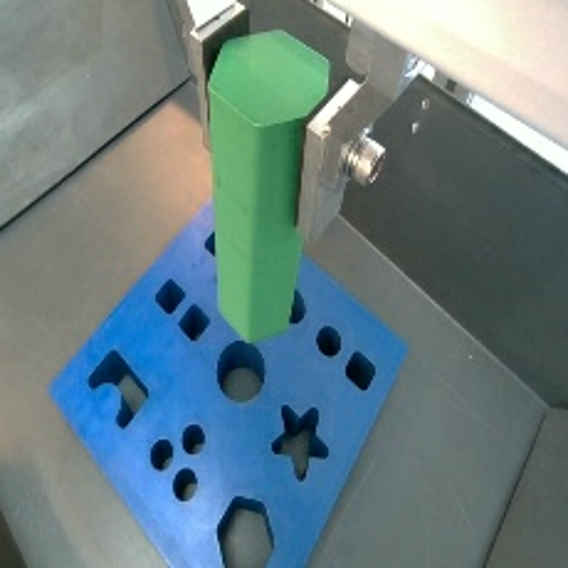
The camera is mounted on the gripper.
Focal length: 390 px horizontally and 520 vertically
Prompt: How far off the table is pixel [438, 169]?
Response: 12.2 cm

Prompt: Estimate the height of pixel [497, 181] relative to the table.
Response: 14.4 cm

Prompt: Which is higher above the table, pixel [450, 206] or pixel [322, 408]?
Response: Pixel [450, 206]

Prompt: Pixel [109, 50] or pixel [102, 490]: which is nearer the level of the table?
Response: Pixel [102, 490]

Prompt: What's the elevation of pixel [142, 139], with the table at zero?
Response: 0.0 cm

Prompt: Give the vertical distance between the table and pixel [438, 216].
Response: 8.5 cm

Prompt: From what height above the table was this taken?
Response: 37.3 cm

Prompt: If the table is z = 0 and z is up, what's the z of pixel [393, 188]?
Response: 7.6 cm

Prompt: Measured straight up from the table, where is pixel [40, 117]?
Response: 4.7 cm

